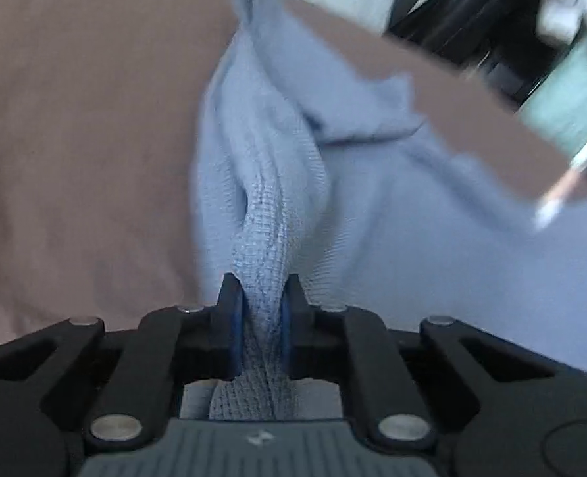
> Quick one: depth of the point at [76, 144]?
It's 9.9 inches away.
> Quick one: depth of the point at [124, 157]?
It's 10.5 inches away.
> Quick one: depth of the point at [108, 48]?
It's 12.2 inches away.
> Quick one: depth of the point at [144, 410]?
It's 2.8 inches away.
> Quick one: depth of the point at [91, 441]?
It's 2.5 inches away.
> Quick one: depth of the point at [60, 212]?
It's 8.9 inches away.
